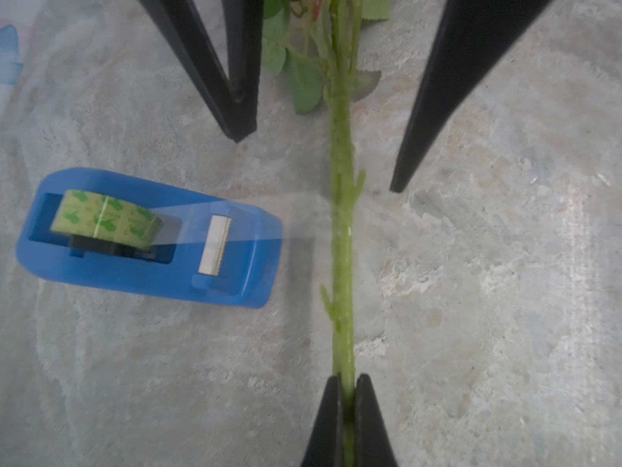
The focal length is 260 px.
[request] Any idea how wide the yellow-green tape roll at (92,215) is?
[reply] Maybe 18 mm.
